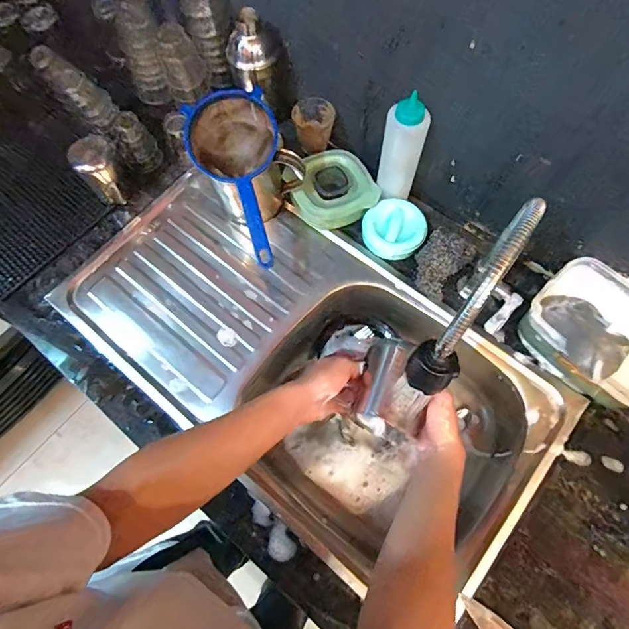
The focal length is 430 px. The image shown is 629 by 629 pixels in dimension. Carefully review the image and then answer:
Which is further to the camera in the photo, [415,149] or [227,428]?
[415,149]

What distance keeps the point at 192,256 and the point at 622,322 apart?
65.4 cm

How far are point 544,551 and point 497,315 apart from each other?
31.3 cm

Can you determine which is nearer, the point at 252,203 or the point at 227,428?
the point at 227,428

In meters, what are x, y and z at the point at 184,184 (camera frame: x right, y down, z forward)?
(-0.235, -0.235, 0.773)

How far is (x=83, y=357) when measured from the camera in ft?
2.19

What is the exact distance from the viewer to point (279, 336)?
26.14 inches

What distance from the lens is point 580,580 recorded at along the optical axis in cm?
54.2

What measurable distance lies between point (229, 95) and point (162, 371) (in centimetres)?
42.9

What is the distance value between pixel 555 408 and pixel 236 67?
2.363 feet

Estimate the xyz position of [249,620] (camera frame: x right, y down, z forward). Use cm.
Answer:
(-8.2, 38.3, 53.5)

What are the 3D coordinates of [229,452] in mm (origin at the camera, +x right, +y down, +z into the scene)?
(-92, 149, 460)

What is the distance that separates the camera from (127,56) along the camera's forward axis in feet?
2.40

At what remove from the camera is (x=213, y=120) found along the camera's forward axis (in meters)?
0.64

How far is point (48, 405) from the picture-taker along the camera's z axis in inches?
56.43

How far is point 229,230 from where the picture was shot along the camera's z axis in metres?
0.82

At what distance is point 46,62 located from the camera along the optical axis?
2.285 feet

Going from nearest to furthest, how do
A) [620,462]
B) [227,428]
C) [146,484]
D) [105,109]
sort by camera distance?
[146,484]
[227,428]
[620,462]
[105,109]

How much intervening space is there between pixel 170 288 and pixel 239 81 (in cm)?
37.5

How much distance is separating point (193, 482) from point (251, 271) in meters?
0.51

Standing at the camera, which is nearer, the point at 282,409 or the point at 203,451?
the point at 203,451

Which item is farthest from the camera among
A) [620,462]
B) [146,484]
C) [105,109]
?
[105,109]

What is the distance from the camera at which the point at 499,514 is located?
1.863ft
